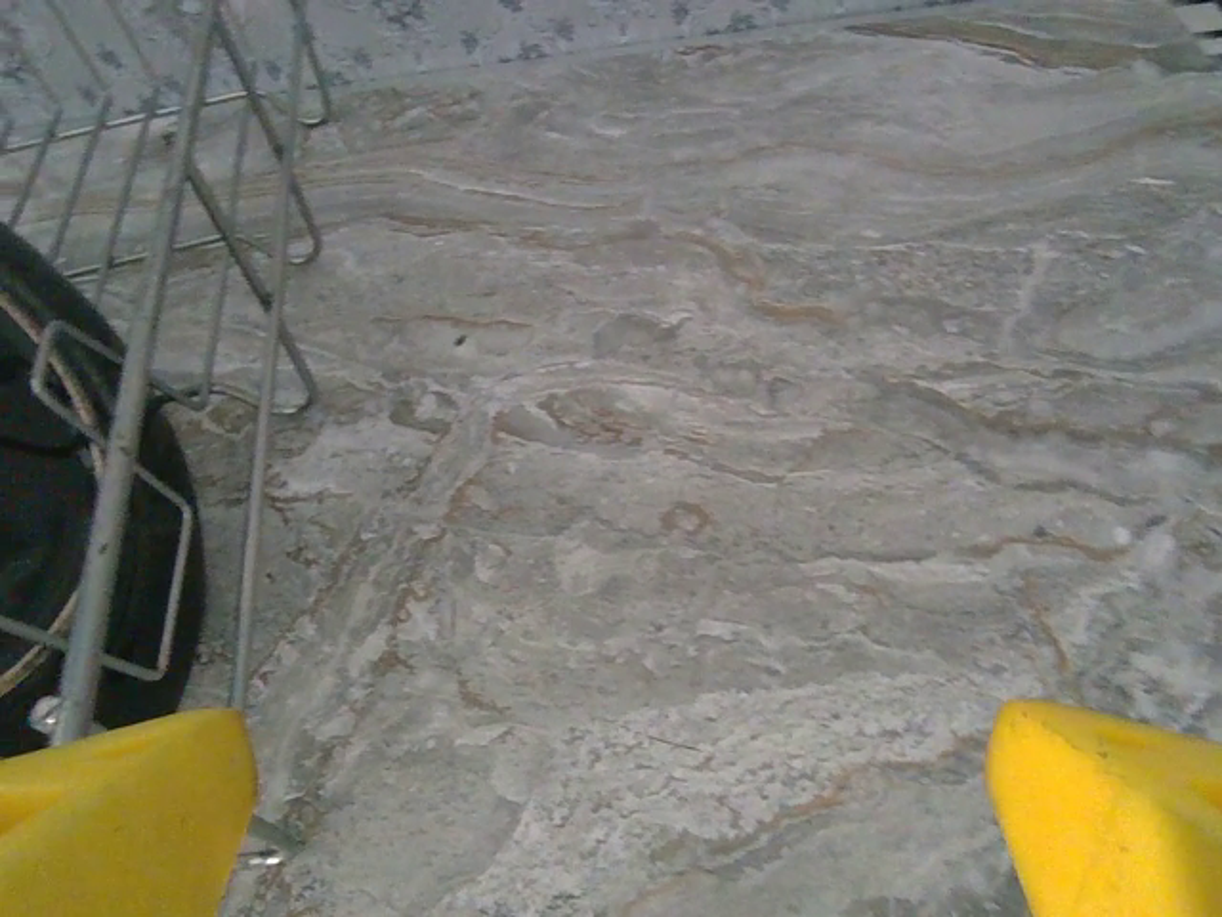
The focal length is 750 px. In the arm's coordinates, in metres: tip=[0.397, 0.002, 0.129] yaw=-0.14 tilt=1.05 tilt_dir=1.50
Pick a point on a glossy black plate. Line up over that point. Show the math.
Glossy black plate: at (39, 516)
Spot straight below the gripper: (680, 855)
Error right in the image ≈ -0.155 m
Error up in the image ≈ 0.073 m
Image right, in the arm's axes = (cos(yaw), sin(yaw)) = (cos(-0.14), sin(-0.14)) = (0.990, -0.140)
Image up, in the arm's axes = (-sin(yaw), cos(yaw)) = (0.140, 0.990)
Move = error right · image right + error up · image up = -0.155 · (0.990, -0.140) + 0.073 · (0.140, 0.990) = (-0.143, 0.094) m
New position = tip + move = (0.397, 0.002) + (-0.143, 0.094) = (0.254, 0.096) m
Distance to move = √((-0.143)² + 0.094²) = 0.171 m
Already lined up (within 0.02 m)? 0.171 ≥ 0.02, so no
